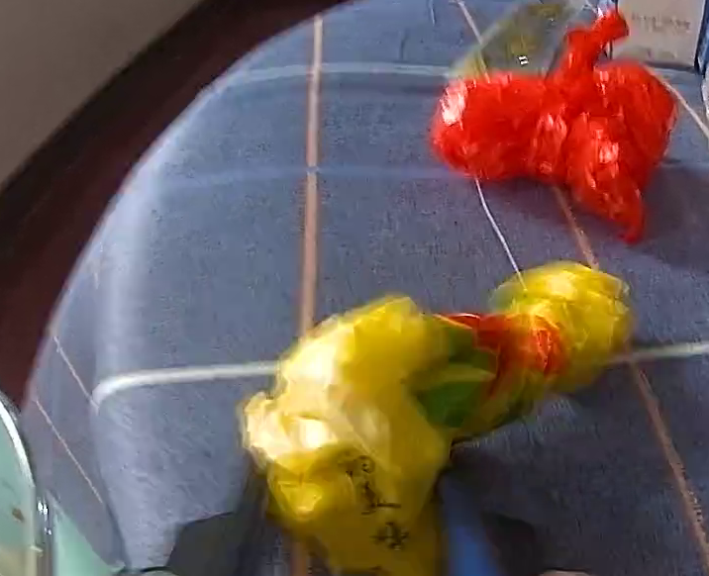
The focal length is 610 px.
how much further back is the red plastic bag located at column 562, row 123 compared to the crumpled yellow plastic bag located at column 414, row 405
Report lengths in cm.
8.5 cm

What's the as-the-crow-flies distance from the surface at column 415, row 348 to the red plastic bag located at column 562, row 123 in cm?
11.9 cm

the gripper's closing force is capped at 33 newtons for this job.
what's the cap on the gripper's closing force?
33 newtons

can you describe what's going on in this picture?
a gripper at the bottom of the view is close to a crumpled yellow plastic bag with dark writing on it, and there's more yellow, green and red plastic next to it. a shiny red plastic bag sits further back, near a clear bag and a pale box. everything rests on a blue-grey cloth with stripes, and the shot is a bit blurry.

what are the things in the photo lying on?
a blue-grey striped cloth

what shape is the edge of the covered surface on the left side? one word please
curved

